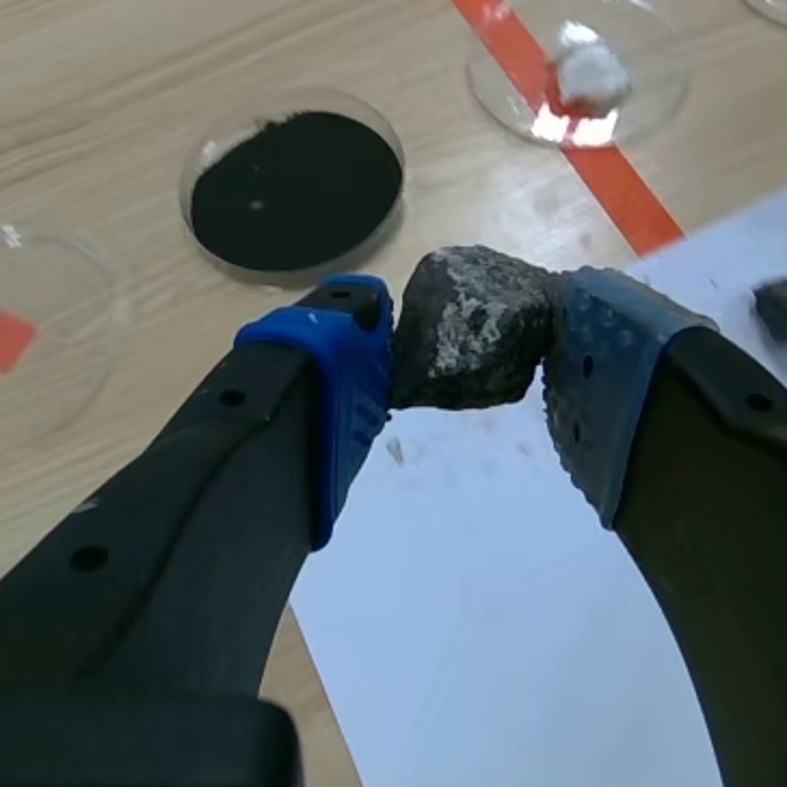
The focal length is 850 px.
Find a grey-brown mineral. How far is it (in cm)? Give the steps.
Location: (472, 325)
Opposite edges: (466, 409), (479, 245)
Size in pixels = sqrt((479 - 466)^2 + (409 - 245)^2) = 165 px
Physical size ≈ 2.7 cm
Distance from the camera = focal length * physical size / size in pixels = 850 * 2.7 / 165 = 13.9 cm
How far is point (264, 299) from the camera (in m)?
0.316
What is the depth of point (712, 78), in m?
0.349
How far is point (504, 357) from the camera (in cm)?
13.1
